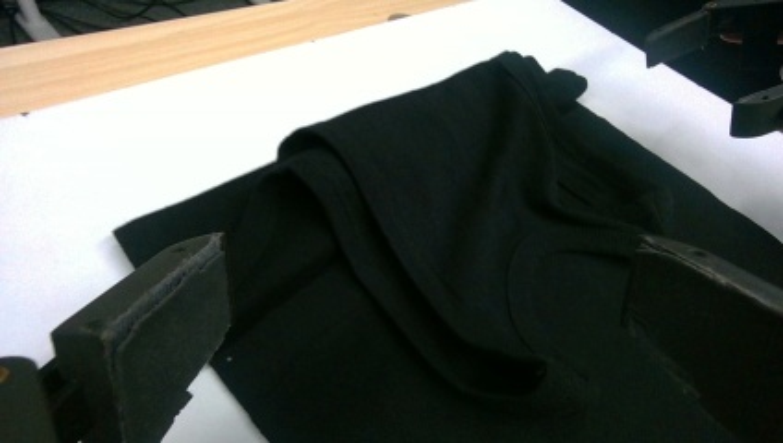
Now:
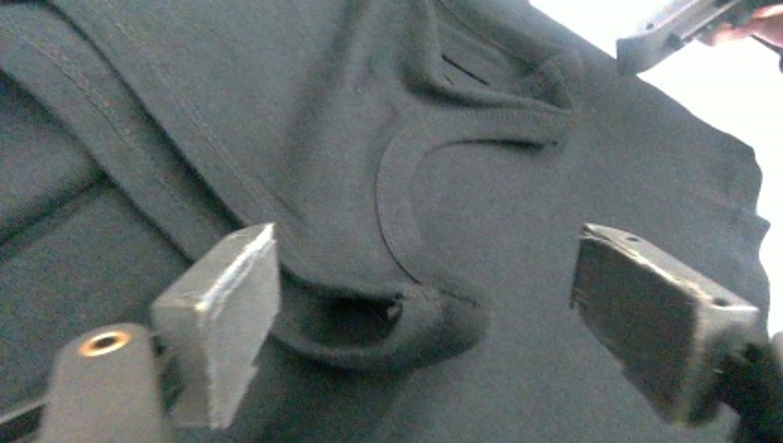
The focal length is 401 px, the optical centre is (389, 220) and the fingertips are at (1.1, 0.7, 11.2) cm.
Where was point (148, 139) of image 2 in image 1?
[367, 232]
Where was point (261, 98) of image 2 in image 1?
[432, 209]
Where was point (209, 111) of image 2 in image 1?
[404, 216]
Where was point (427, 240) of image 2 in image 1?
[543, 325]
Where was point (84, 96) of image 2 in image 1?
[341, 205]
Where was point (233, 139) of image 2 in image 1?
[417, 236]
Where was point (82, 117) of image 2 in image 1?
[338, 217]
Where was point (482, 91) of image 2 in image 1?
[587, 213]
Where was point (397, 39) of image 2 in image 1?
[524, 170]
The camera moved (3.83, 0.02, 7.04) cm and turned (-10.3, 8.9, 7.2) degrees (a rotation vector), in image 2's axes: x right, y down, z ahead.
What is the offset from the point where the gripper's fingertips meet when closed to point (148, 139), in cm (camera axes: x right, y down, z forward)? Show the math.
Match in image 1: (367, 232)
Lens distortion: small
With the camera's turn undone = (367, 232) rotated by (10.3, -8.9, -7.2) degrees = (300, 166)
Parallax in x = 300 - 148 = 152 px
Pixels from centre = 300 - 389 = -89 px
Depth = (focal length * move right - pixels from centre * move ahead) / parallax = (401 * 3.83 - (-89) * 7.04) / 152 = (1535.83 - (-626.56)) / 152 = 2162.39 / 152 = 14.2 cm
Right of the camera = (x - centre x) * depth / focal length = (148 - 389) * 14.2 / 401 = -8.5 cm
Down from the camera = (y - centre y) * depth / focal length = (139 - 220) * 14.2 / 401 = -2.9 cm
From the fingertips = (right, down, depth) - fingertips = (-8.5, -2.9, 14.2) - (1.1, 0.7, 11.2) = (-9.6, -3.6, 3.0) cm
Between the fingers? no
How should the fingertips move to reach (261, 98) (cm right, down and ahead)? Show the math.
Match in image 1: (432, 209)
Lens distortion: small
With the camera's turn undone = (432, 209) rotated by (10.3, -8.9, -7.2) degrees = (363, 134)
Parallax in x = 363 - 261 = 102 px
Pixels from centre = 363 - 389 = -26 px
Depth = (focal length * move right - pixels from centre * move ahead) / parallax = (401 * 3.83 - (-26) * 7.04) / 102 = (1535.83 - (-183.04)) / 102 = 1718.87 / 102 = 16.9 cm
Right of the camera = (x - centre x) * depth / focal length = (261 - 389) * 16.9 / 401 = -5.4 cm
Down from the camera = (y - centre y) * depth / focal length = (98 - 220) * 16.9 / 401 = -5.1 cm
From the fingertips = (right, down, depth) - fingertips = (-5.4, -5.1, 16.9) - (1.1, 0.7, 11.2) = (-6.5, -5.8, 5.7) cm
Between the fingers? no
